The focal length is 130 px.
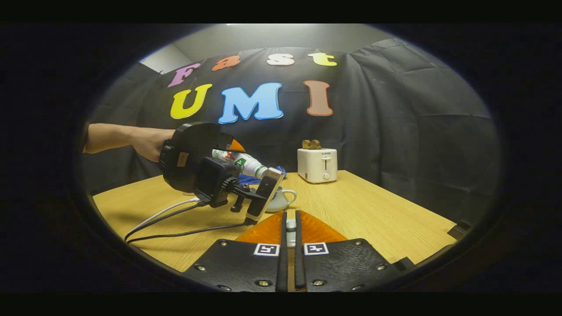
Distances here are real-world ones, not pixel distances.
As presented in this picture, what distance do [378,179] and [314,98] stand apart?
63.4cm

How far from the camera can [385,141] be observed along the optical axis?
1.765 feet

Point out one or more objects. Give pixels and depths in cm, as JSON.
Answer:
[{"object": "wooden table", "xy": [373, 215], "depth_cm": 22.2}, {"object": "white toaster", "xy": [317, 165], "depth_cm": 49.6}]

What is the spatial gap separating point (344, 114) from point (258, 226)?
29.84 inches

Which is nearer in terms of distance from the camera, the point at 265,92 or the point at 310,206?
the point at 310,206

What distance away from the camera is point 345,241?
2.58 inches

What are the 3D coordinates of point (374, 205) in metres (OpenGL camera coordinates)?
(0.243, -0.110, -0.267)

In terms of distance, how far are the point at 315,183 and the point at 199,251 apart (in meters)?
0.473

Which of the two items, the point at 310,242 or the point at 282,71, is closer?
the point at 310,242

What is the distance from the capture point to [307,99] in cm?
60.8

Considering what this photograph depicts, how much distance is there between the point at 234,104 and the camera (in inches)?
23.78

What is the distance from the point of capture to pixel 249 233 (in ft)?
0.299

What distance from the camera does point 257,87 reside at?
0.584 metres

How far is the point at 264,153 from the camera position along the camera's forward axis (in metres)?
0.681

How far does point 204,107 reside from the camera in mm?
598

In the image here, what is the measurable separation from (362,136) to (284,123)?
1.443 ft

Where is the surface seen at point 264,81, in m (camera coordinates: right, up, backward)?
(-0.096, 0.552, -0.574)

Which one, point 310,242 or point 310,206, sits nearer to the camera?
point 310,242
